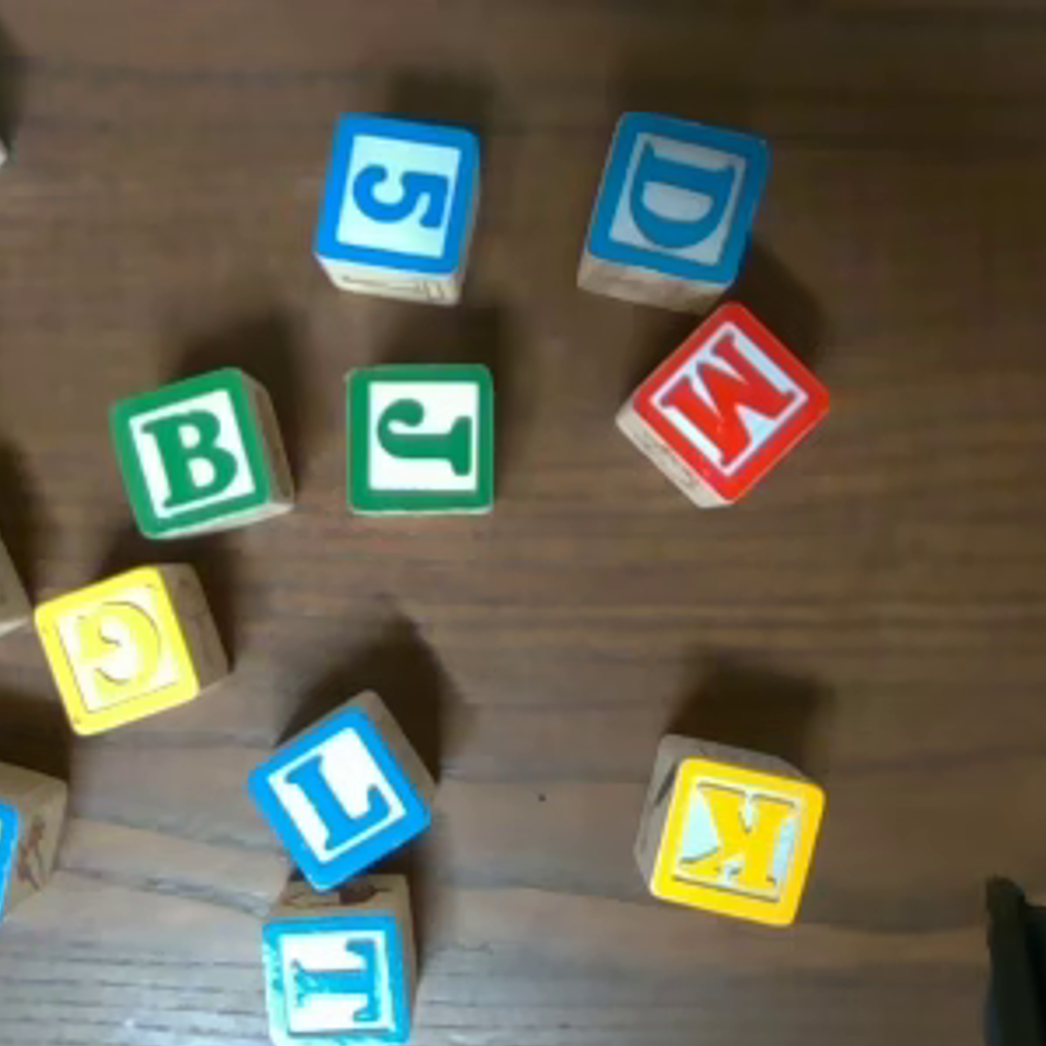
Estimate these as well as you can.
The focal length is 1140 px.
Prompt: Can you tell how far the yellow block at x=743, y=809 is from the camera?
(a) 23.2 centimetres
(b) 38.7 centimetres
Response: a

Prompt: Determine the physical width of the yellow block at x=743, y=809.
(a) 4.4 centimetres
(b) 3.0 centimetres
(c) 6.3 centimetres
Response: b

